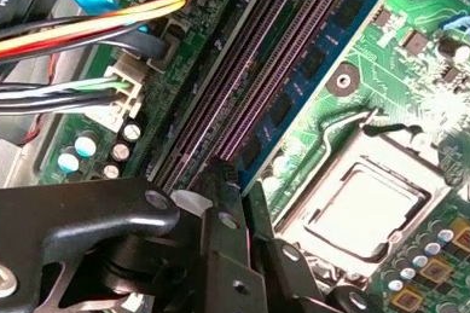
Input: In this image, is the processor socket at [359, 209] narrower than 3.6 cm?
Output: No
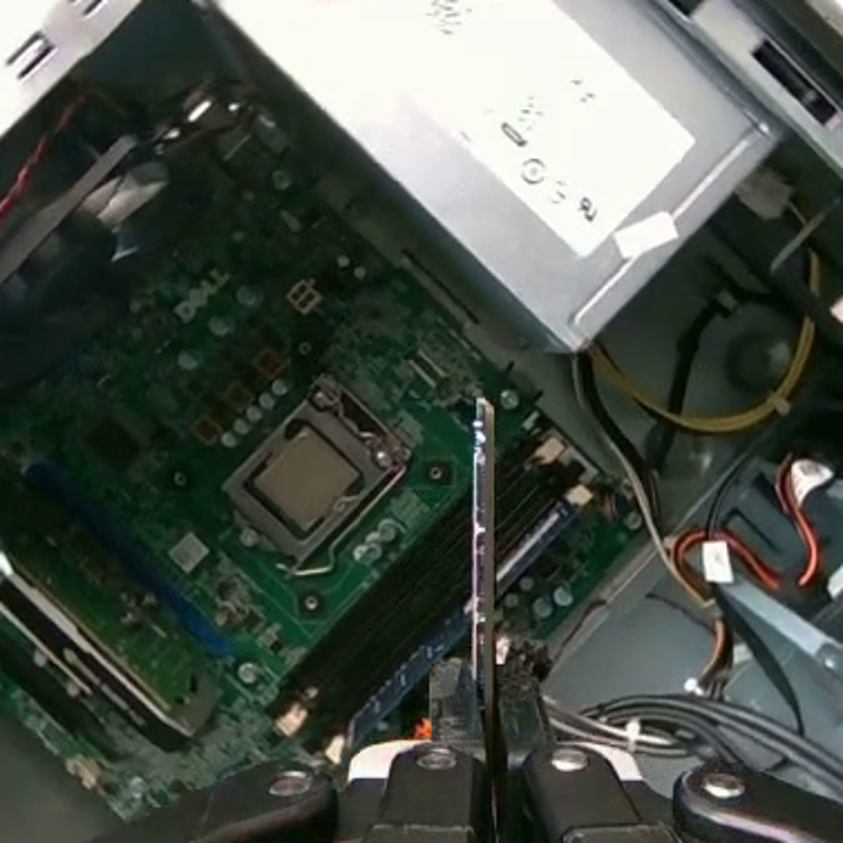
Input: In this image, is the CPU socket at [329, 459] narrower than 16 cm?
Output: Yes
